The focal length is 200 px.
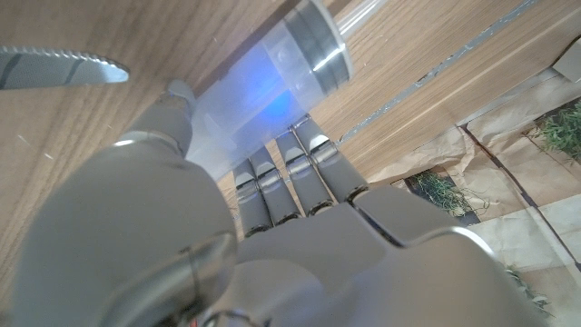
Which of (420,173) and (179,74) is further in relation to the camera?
(420,173)

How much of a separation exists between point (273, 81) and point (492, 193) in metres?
0.48

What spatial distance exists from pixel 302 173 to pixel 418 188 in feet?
1.43

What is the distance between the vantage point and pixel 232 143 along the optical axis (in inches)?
4.49

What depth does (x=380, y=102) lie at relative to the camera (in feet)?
0.80

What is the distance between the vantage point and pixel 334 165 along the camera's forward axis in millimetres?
104

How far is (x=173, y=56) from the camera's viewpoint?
11.7 centimetres

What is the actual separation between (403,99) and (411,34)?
96 millimetres

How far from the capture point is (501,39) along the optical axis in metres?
0.24

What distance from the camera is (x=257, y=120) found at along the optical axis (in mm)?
109

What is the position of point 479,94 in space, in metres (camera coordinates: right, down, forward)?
(0.332, -0.117, 0.348)

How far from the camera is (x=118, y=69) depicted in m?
0.11

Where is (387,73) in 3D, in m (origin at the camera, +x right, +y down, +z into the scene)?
(0.102, -0.088, 0.204)

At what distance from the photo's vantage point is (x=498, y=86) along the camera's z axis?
0.35 m

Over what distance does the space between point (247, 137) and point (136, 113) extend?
0.08 meters

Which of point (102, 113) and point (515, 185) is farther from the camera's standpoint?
point (515, 185)

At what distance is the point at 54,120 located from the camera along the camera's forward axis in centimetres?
12.0

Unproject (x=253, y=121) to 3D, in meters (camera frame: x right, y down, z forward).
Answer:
(-0.017, -0.023, 0.109)

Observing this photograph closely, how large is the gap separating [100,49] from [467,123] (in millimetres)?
577

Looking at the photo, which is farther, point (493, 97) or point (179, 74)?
point (493, 97)

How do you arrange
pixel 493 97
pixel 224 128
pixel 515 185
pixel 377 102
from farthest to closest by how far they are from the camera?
pixel 493 97 → pixel 515 185 → pixel 377 102 → pixel 224 128

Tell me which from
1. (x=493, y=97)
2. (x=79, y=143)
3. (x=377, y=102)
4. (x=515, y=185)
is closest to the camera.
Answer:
(x=79, y=143)
